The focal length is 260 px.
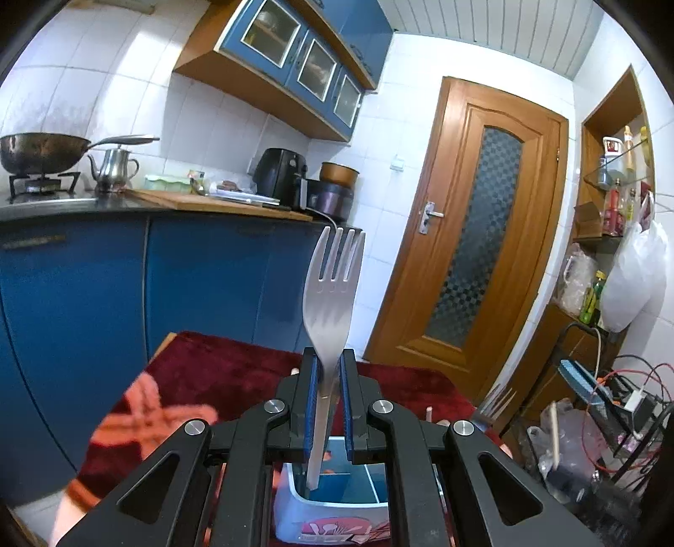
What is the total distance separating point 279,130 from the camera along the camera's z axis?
1299 millimetres

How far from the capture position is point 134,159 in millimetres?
659

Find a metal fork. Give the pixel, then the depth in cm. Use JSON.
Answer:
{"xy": [330, 302], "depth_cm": 11.2}

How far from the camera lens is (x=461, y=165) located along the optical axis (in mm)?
1163

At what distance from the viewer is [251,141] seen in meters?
1.168

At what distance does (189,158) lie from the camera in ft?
2.984

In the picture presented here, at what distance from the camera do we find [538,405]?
574 millimetres

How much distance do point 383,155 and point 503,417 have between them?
1.679 meters

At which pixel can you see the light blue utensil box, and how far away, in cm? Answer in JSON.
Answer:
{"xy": [332, 510], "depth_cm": 11.9}

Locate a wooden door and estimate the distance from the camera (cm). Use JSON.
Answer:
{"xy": [477, 252], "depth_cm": 124.2}

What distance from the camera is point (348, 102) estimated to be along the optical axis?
1257 mm

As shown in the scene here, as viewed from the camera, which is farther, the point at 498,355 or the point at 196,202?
the point at 498,355

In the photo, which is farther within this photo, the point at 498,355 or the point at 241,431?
the point at 498,355

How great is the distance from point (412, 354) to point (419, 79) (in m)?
1.739

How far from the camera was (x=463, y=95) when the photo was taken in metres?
1.056

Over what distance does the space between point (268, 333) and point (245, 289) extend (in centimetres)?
30.4

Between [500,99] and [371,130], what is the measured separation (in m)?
0.861

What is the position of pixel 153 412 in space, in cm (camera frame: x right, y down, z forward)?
(-21.1, 14.8, 22.9)

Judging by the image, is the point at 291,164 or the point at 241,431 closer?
the point at 241,431

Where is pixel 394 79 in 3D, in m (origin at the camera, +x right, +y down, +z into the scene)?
(0.413, -1.369, 1.262)
